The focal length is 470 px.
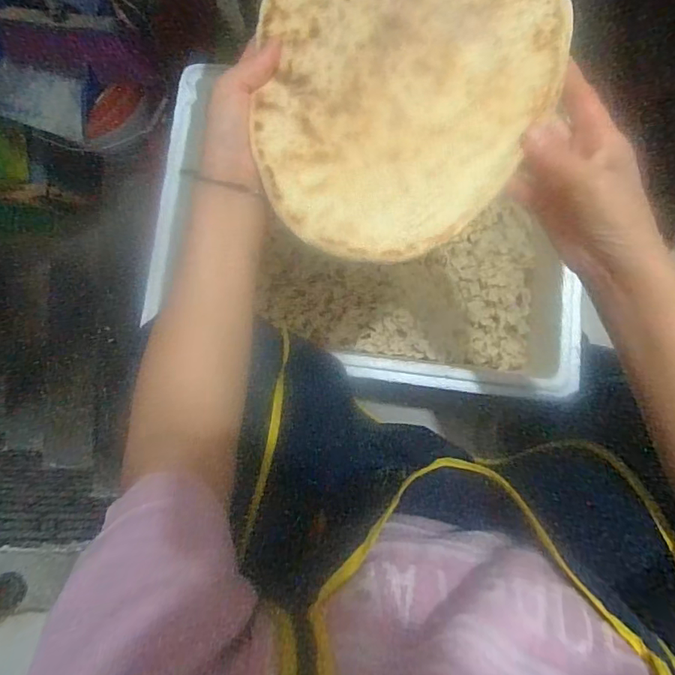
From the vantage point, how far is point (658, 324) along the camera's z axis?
335 mm

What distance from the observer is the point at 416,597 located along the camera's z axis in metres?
0.297

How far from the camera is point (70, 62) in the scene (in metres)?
0.688

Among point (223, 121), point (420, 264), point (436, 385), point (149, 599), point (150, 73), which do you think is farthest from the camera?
point (150, 73)

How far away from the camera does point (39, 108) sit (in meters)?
0.721

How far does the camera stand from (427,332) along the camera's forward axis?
71.8 centimetres

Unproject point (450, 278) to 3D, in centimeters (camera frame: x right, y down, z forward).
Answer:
(16.7, -9.5, 71.9)

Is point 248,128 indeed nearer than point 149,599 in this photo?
No

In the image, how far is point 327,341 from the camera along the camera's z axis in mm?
697

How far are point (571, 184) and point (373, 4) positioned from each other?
203 millimetres

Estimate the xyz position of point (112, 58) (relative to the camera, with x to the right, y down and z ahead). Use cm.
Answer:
(-40.3, -49.7, 73.9)

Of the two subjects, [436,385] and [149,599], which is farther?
[436,385]

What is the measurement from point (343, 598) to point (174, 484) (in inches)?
4.46

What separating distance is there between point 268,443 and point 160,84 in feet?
2.560

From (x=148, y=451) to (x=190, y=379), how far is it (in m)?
0.056

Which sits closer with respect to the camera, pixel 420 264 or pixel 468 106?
pixel 468 106

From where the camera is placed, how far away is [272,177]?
1.103 ft

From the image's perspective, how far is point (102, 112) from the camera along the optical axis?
0.764m

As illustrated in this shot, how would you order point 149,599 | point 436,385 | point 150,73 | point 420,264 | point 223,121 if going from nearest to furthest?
1. point 149,599
2. point 223,121
3. point 436,385
4. point 420,264
5. point 150,73

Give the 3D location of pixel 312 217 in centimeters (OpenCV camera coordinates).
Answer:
(-1.9, -9.0, 33.6)

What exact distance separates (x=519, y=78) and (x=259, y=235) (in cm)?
22.7

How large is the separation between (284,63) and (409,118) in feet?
0.357

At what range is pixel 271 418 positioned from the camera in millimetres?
440
